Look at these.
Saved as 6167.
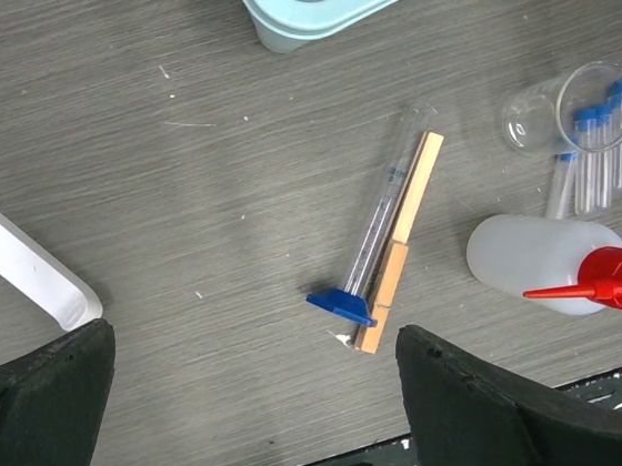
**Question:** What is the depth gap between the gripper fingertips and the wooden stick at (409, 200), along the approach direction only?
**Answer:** 194 mm.

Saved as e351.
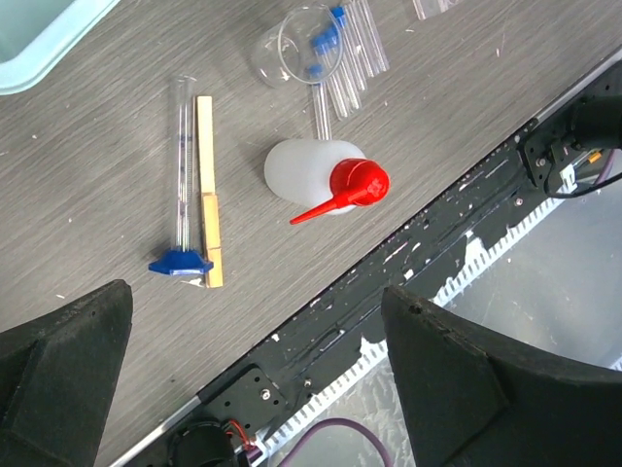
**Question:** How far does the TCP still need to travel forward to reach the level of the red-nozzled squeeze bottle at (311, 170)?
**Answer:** 164 mm.

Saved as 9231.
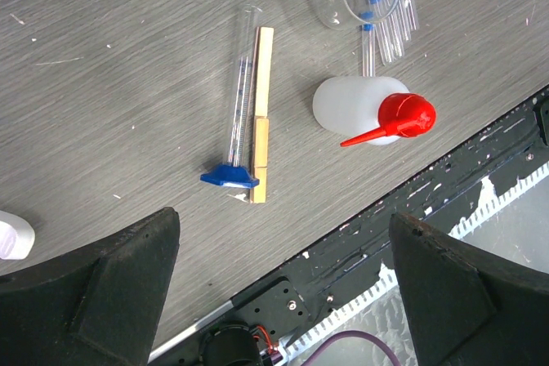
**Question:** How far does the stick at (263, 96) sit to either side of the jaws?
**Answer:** 23 mm to the left.

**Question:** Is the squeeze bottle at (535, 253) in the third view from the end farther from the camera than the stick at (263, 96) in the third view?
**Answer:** No.

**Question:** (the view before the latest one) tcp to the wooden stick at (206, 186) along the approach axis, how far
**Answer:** 200 mm.

